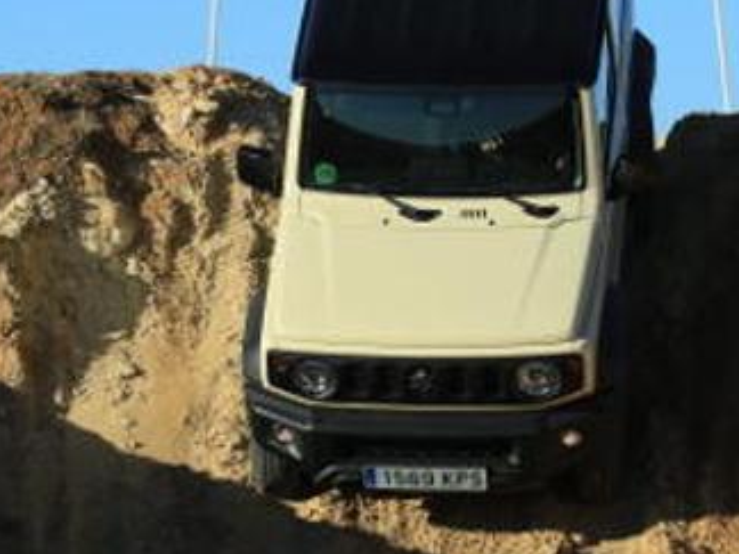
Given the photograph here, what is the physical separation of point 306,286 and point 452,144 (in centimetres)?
135

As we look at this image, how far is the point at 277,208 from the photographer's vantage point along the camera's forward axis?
906 inches

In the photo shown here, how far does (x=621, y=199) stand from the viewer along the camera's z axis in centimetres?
1958

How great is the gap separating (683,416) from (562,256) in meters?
3.00

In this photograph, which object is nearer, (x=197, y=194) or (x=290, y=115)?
(x=290, y=115)

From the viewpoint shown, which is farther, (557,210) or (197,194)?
(197,194)

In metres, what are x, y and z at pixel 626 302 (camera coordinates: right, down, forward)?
(1.74, 0.17, 20.31)

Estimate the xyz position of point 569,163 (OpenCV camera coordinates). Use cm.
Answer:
(126, -72, 1900)

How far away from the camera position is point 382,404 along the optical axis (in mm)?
18200

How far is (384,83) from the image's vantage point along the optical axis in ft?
62.6

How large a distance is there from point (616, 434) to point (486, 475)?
99 cm

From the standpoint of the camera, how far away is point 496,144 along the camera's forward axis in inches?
749

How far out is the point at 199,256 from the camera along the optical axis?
22.8m

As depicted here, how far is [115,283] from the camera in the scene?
73.8ft

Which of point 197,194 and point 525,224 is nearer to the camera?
point 525,224

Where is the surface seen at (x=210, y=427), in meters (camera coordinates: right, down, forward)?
(-1.11, 1.05, 20.99)

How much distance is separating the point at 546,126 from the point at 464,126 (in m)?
0.52

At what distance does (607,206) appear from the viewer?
1916cm

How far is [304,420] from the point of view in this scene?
18.3 m

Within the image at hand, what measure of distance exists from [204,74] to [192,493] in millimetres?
5209

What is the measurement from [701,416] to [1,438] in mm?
4911
